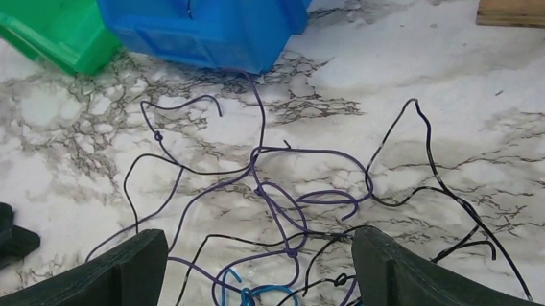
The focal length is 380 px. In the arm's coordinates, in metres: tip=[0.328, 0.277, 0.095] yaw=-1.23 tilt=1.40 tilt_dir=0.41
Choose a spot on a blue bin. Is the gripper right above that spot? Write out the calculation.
Blue bin: at (204, 11)
Going straight down, the gripper lands at: (308, 282)
Offset right in the picture ≈ -0.087 m
Offset up in the picture ≈ 0.270 m
Picture right, in the arm's axes = (cos(yaw), sin(yaw)) = (cos(-1.23), sin(-1.23)) = (0.334, -0.942)
Picture up, in the arm's axes = (-sin(yaw), cos(yaw)) = (0.942, 0.334)
Move = offset right · picture right + offset up · picture up = -0.087 · (0.334, -0.942) + 0.270 · (0.942, 0.334) = (0.225, 0.172) m
New position = tip + move = (0.328, 0.277) + (0.225, 0.172) = (0.553, 0.449) m
Distance to move = √(0.225² + 0.172²) = 0.283 m
Lined up (within 0.02 m)? 0.283 ≥ 0.02, so no
